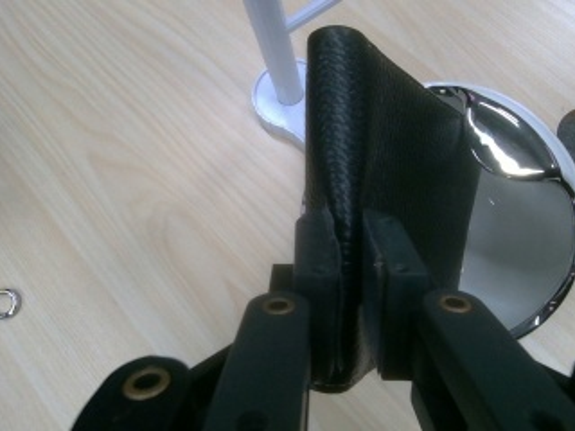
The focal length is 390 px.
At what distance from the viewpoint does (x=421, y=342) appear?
0.236 feet

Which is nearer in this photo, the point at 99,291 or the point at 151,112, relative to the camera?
the point at 99,291

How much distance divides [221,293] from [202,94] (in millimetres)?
158

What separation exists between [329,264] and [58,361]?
28.3 cm

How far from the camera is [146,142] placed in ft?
1.031

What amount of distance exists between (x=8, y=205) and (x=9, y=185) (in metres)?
0.017

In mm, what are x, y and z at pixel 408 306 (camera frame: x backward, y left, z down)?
(-75, -24, 18)

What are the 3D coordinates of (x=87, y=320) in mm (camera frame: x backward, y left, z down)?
(-288, 144, 76)

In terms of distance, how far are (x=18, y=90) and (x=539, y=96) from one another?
41.9cm

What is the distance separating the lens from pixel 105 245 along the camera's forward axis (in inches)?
11.80

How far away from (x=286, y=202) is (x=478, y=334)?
0.226 m

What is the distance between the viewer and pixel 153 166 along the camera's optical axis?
30.9cm

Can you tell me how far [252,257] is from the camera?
0.278 metres

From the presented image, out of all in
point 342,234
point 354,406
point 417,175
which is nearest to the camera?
point 342,234

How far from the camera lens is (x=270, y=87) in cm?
29.0

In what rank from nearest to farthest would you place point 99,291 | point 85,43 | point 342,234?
1. point 342,234
2. point 99,291
3. point 85,43

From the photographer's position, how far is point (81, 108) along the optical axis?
0.332 metres

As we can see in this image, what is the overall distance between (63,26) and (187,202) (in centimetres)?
21.1

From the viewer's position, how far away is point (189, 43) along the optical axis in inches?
12.95

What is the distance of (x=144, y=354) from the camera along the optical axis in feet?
0.917

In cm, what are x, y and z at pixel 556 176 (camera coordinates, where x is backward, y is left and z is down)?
(-15.1, -10.9, -1.6)

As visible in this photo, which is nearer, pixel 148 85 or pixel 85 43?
pixel 148 85
